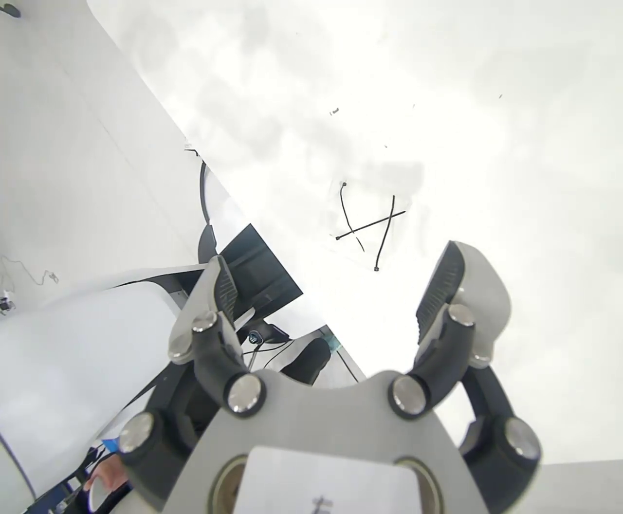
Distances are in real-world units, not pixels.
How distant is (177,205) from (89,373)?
1388 millimetres

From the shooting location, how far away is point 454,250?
0.090 metres

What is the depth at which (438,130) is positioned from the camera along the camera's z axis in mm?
233

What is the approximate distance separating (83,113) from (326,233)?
2.335m

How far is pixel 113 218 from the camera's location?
1708 millimetres

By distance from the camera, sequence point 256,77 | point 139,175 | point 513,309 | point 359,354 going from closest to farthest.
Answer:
point 513,309
point 256,77
point 359,354
point 139,175

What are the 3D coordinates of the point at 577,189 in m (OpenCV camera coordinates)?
(0.230, -0.048, 0.203)

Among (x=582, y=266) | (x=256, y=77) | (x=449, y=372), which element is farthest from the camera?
(x=256, y=77)

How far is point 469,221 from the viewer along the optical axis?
24.2cm

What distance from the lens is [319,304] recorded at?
0.347 m

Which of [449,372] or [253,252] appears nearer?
[449,372]

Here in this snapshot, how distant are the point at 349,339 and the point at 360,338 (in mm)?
19

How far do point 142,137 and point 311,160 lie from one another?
5.514ft

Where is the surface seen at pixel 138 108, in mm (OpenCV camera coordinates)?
(-1171, -806, 1331)

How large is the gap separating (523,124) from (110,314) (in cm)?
56.2

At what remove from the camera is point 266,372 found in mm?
63

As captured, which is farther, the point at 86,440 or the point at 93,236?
the point at 93,236

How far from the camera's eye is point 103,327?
0.306 m

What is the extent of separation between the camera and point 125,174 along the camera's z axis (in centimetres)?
153.0

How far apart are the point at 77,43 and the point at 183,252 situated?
1528 mm

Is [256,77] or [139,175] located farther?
[139,175]

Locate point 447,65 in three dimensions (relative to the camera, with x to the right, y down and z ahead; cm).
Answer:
(11.7, -17.4, 21.7)

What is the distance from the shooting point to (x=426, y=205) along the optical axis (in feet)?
0.836
